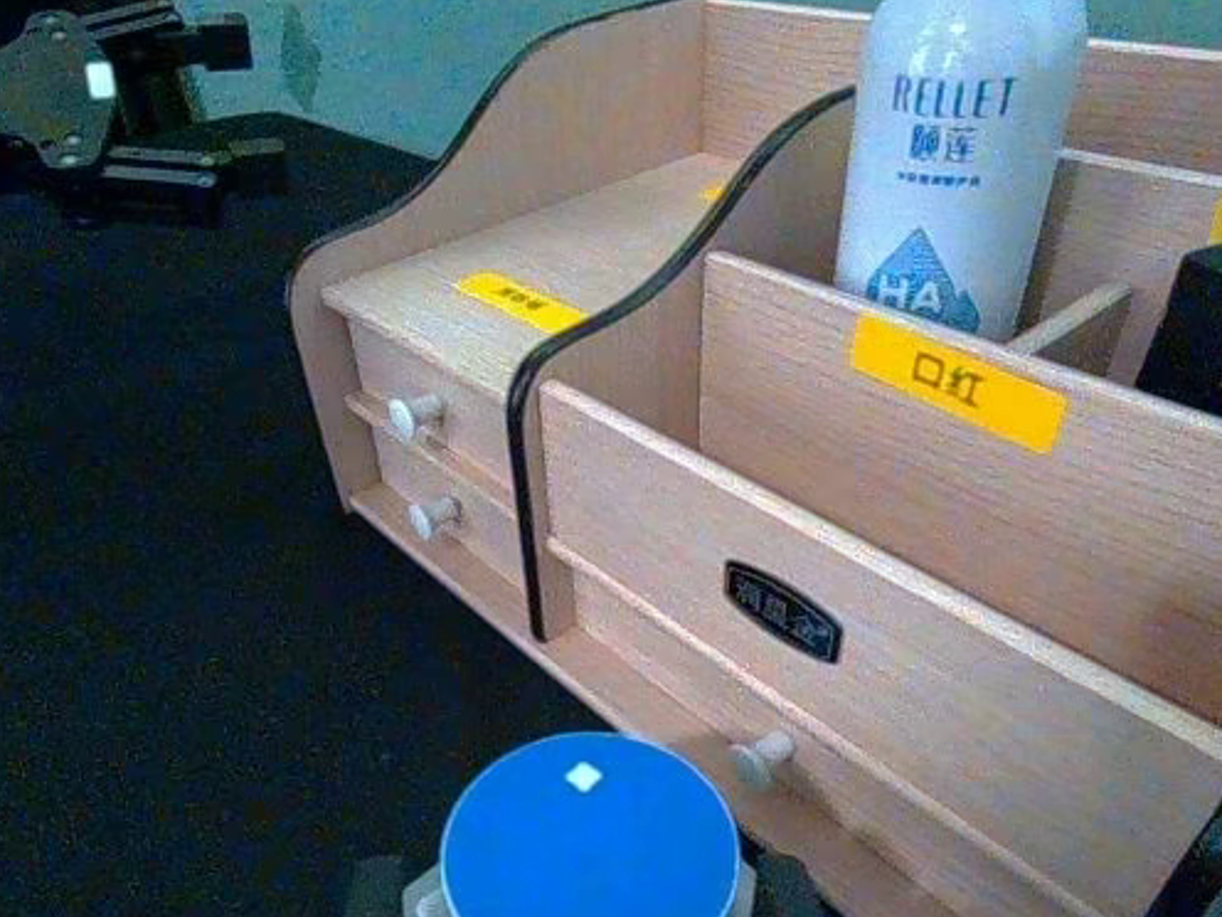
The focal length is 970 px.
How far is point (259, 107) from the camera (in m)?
0.840
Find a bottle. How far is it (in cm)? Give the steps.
Pixel: (969, 72)
Endpoints: (855, 122), (1052, 169)
Size in pixels = sqrt((1052 - 855)^2 + (169 - 122)^2) = 203 px
Actual size: about 4.2 cm
Depth = focal length * actual size / size in pixels = 970 * 4.2 / 203 = 20.1 cm
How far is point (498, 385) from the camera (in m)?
0.250
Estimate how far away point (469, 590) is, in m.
0.308
